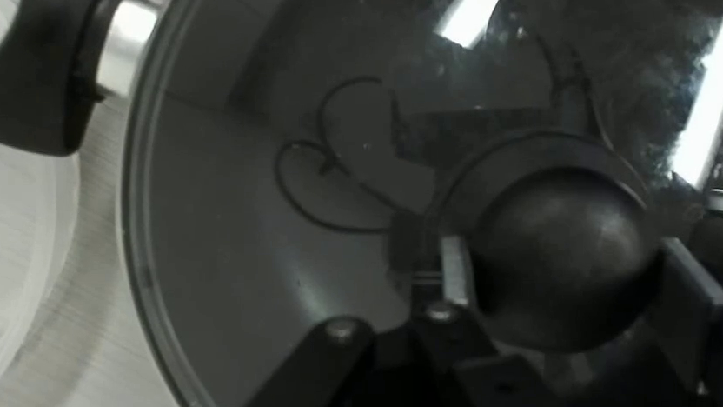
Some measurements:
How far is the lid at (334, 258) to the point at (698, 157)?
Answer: 0.121 metres
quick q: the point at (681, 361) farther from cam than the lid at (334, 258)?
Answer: no
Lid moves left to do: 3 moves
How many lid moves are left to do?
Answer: There are 3 moves left to do.
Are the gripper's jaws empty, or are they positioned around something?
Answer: Positioned around something
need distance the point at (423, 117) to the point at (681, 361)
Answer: 0.103 metres
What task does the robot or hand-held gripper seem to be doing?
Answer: It seems to be gripping a pot lid by its knob, either to lift it off or to put it in place.
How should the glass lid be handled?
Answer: Hold it firmly by its knob and move it gently so the glass doesn't knock against anything.
